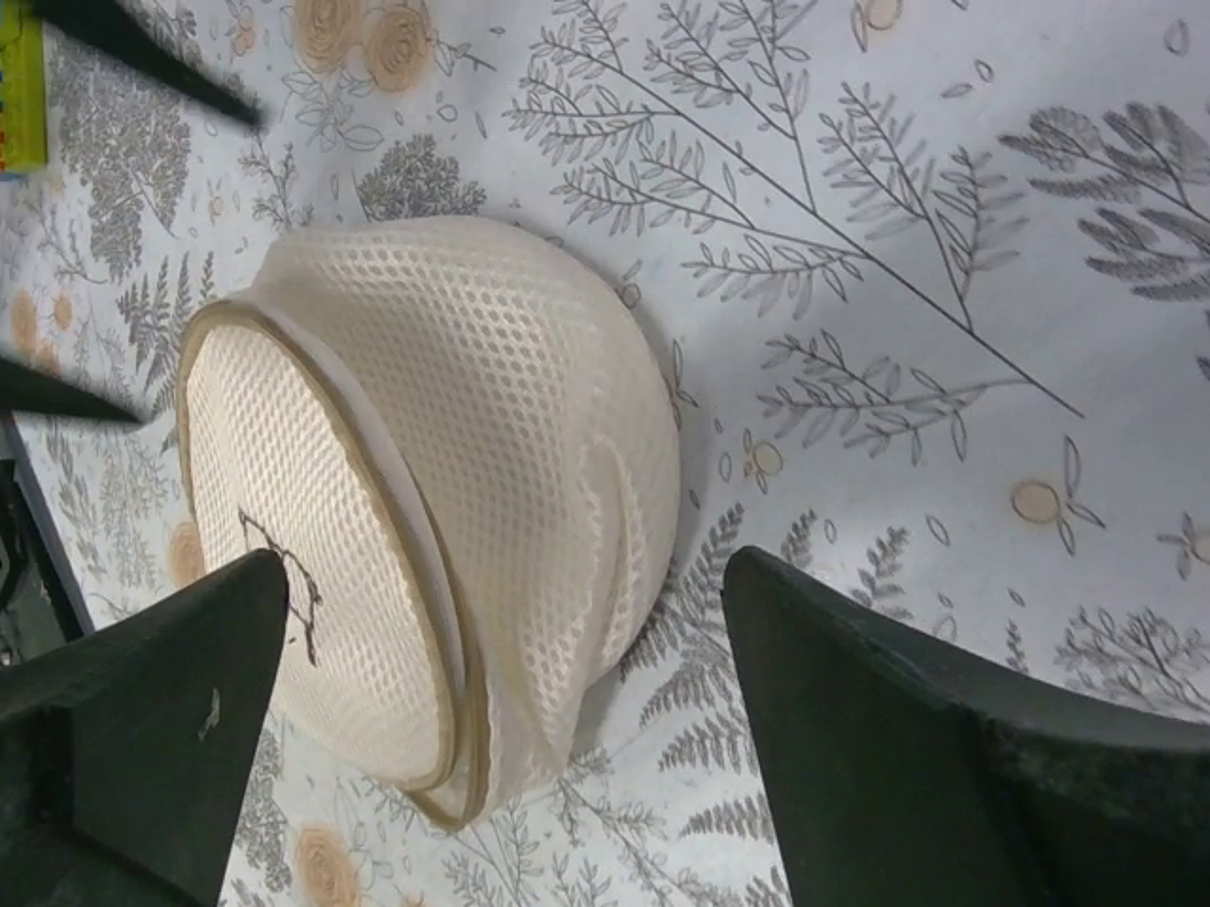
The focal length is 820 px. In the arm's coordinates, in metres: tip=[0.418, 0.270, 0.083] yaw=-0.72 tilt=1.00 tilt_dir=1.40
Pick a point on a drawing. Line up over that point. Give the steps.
Drawing: pixel (1205, 547)
Spot straight below the gripper: (700, 516)
Offset right in the picture: about 0.099 m
Offset up in the picture: about 0.003 m
Picture right, in the arm's axes = (cos(yaw), sin(yaw)) = (cos(-0.72), sin(-0.72)) = (0.752, -0.659)
Picture up, in the arm's axes = (-sin(yaw), cos(yaw)) = (0.659, 0.752)
Move = offset right * picture right + offset up * picture up = 0.099 * (0.752, -0.659) + 0.003 * (0.659, 0.752) = (0.076, -0.063) m
Target = tip + move = (0.418, 0.270) + (0.076, -0.063) = (0.494, 0.207) m
Distance to move = sqrt(0.076^2 + (-0.063)^2) = 0.099 m
Lined up before moving (within 0.02 m)? 0.099 >= 0.02, so no
